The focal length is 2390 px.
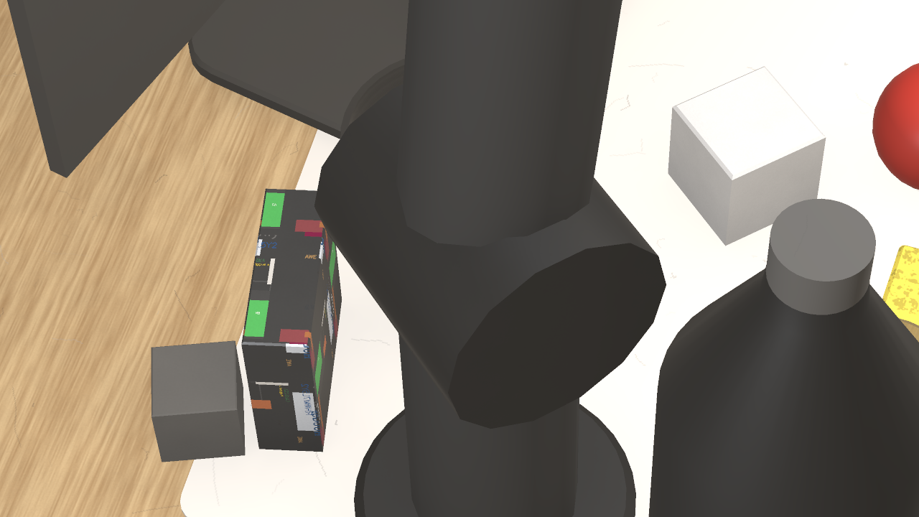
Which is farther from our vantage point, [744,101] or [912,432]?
[744,101]

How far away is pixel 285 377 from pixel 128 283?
0.134m

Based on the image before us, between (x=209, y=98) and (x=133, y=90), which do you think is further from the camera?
(x=209, y=98)

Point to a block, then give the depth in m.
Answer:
(744, 154), 1.042 m

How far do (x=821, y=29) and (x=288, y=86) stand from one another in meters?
0.258

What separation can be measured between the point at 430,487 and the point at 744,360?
0.236 m

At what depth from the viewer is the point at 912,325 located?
89.4 centimetres

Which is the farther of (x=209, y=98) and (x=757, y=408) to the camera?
(x=209, y=98)

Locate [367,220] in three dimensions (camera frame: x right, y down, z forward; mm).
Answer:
(-31, -13, 811)

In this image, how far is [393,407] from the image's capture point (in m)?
1.025

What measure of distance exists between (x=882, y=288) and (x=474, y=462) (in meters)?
0.260

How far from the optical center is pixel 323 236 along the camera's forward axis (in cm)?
98.5

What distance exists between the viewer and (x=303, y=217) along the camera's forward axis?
0.990 metres

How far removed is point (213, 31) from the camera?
1149 millimetres

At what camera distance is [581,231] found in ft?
2.561

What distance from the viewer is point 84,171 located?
43.80 inches

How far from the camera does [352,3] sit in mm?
1158

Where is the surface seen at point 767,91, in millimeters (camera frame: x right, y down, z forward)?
(137, -74, 1064)
